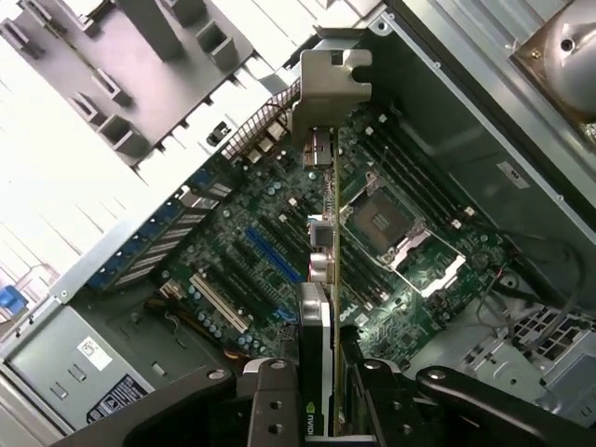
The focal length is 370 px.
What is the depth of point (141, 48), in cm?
43.0
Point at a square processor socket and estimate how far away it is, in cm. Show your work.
Pixel: (384, 223)
Edge pixels: (364, 205), (399, 241)
Size in pixels = √((399 - 364)² + (241 - 205)²) = 50 px
Physical size ≈ 5.8 cm
Distance = focal length · physical size / size in pixels = 370 · 5.8 / 50 = 42.9 cm
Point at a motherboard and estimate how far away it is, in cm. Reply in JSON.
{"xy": [416, 261], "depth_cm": 42.6}
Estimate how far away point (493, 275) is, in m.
0.427
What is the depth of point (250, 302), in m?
0.425
